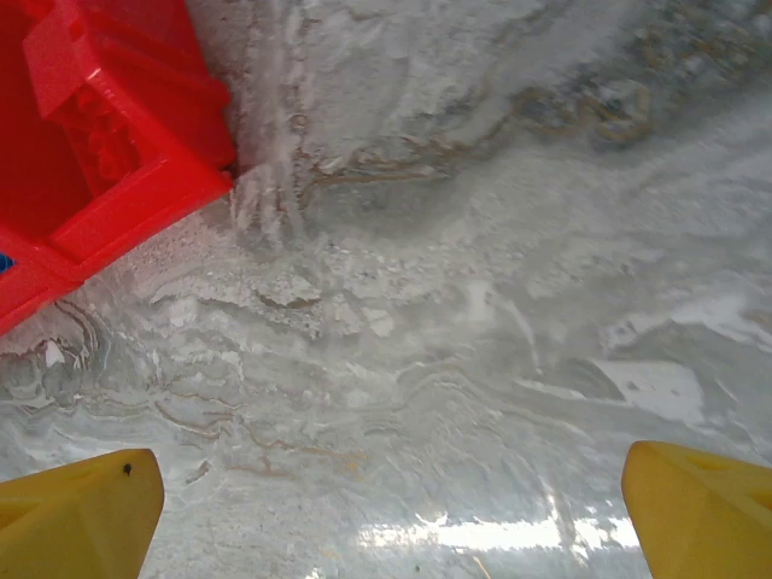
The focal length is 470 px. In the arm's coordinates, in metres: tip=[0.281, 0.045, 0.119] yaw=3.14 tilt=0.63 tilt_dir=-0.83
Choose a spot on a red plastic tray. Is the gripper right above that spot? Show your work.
Red plastic tray: at (116, 145)
Going straight down, the gripper lands at: (508, 379)
Gap right in the picture ~ -0.192 m
Gap up in the picture ~ 0.115 m
Picture right, in the arm's axes = (cos(yaw), sin(yaw)) = (cos(3.14), sin(3.14)) = (-1.000, 0.002)
Picture up, in the arm's axes = (-sin(yaw), cos(yaw)) = (-0.002, -1.000)
Move = gap right * picture right + gap up * picture up = -0.192 * (-1.000, 0.002) + 0.115 * (-0.002, -1.000) = (0.192, -0.115) m
Goal = tip + move = (0.281, 0.045) + (0.192, -0.115) = (0.473, -0.070) m
Length of the move = sqrt(0.192**2 + (-0.115)**2) = 0.224 m
Lined up (within 0.02 m)? 0.224 >= 0.02, so no
